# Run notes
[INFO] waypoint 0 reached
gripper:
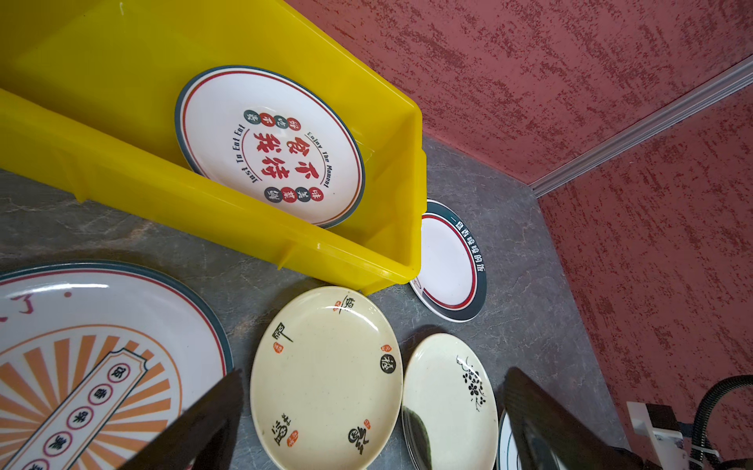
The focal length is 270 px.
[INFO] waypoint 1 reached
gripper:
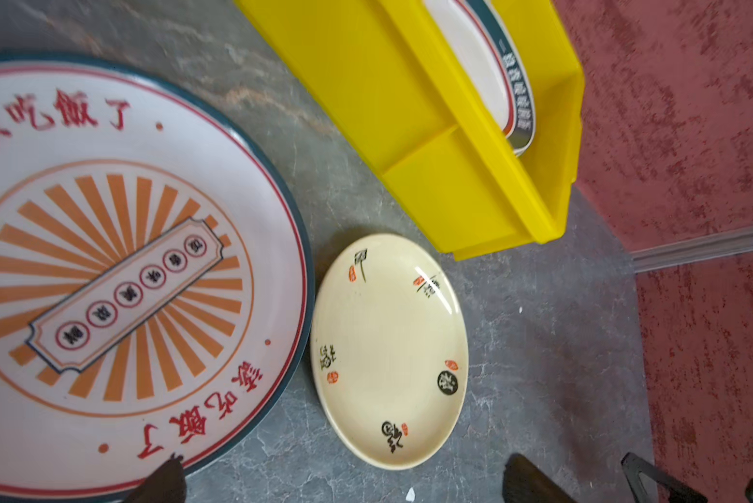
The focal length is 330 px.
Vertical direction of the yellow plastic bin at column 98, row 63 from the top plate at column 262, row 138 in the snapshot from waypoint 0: up
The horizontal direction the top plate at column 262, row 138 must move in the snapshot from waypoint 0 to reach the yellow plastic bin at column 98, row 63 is left.
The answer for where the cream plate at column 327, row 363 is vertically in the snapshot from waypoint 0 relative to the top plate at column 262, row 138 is down.
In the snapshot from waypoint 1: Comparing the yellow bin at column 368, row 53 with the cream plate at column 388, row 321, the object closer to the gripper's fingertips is the cream plate.
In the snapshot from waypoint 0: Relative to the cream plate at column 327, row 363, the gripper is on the right.
